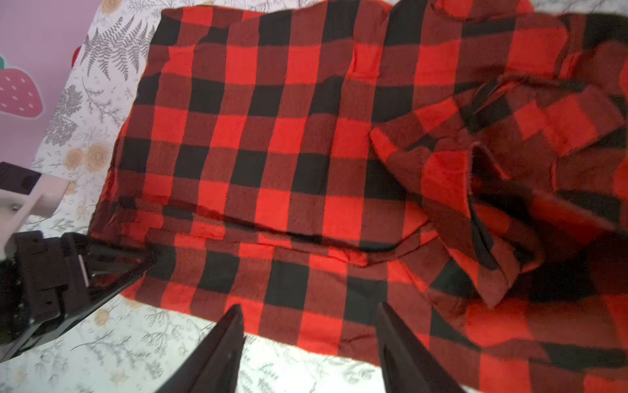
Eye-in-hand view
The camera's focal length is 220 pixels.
As viewed from the wrist camera, by how much is the cloth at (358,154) above or below the gripper's line? Answer in inches. -> up by 0.6 inches
Let me know the depth of the cloth. Answer in inches. -> about 9.3 inches
Is the gripper more to the left than the cloth is? Answer yes or no. -> yes
